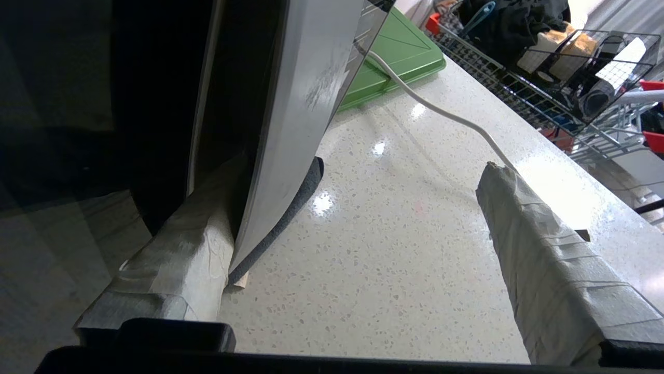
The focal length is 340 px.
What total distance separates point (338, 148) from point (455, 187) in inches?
6.29

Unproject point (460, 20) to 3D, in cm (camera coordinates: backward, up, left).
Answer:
(-104.8, 53.4, -40.7)

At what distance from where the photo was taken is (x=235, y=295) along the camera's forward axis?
0.25 metres

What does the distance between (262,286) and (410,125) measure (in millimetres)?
294

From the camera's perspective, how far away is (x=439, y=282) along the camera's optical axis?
32.7cm

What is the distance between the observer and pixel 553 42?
93.7 cm

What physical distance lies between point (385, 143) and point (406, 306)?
0.20 metres

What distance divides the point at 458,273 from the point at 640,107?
1.02m

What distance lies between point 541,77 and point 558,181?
24.87 inches

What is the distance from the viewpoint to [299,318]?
0.26m

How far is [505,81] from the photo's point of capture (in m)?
1.01

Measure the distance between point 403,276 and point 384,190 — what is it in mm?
95

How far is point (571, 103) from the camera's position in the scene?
94.7 cm

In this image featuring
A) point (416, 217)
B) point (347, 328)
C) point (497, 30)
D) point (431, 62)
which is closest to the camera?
point (347, 328)

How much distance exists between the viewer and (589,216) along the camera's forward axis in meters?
0.50

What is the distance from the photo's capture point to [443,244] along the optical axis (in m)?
0.36

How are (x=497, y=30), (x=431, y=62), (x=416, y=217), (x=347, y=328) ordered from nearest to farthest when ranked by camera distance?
(x=347, y=328) → (x=416, y=217) → (x=431, y=62) → (x=497, y=30)

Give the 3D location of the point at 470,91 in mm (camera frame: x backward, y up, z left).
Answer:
(-553, 162, -231)

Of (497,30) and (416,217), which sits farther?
(497,30)

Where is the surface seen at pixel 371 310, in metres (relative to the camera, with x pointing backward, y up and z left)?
(-0.281, -0.103, -0.033)

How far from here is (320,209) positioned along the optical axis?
32.0 cm

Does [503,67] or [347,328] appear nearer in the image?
[347,328]

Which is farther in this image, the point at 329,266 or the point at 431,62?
the point at 431,62
